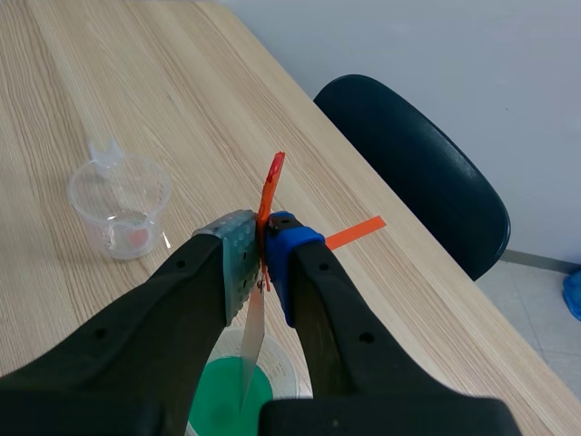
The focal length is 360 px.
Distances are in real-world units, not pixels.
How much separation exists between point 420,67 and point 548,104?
1.331 feet

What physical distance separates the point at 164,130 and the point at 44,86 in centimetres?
18.3

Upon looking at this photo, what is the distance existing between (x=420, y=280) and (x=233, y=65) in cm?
51.3

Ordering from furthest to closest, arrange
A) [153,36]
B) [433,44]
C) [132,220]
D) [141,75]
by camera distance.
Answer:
[433,44] > [153,36] > [141,75] > [132,220]

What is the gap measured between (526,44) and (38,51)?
104.4 cm

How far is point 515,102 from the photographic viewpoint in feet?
3.271

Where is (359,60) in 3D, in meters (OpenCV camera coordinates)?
(0.165, -0.402, 0.913)

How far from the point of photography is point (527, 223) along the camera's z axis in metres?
1.410

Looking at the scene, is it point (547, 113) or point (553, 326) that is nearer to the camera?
point (547, 113)

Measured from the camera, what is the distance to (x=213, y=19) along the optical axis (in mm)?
765

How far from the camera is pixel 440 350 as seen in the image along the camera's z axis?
436 mm

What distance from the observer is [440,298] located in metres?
0.484

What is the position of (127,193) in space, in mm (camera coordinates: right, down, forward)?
(-212, -28, 445)

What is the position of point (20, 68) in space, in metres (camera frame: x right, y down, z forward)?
(-0.409, -0.219, 0.520)

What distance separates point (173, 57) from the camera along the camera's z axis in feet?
2.111

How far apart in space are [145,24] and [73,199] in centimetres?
51.1

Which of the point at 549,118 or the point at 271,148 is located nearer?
the point at 271,148

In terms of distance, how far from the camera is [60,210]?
0.406m

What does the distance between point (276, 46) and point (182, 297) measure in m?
0.918

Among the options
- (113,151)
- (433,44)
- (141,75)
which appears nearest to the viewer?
(113,151)

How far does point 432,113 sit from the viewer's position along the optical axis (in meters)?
1.031

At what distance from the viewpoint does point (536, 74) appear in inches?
36.76

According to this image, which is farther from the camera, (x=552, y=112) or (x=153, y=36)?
(x=552, y=112)
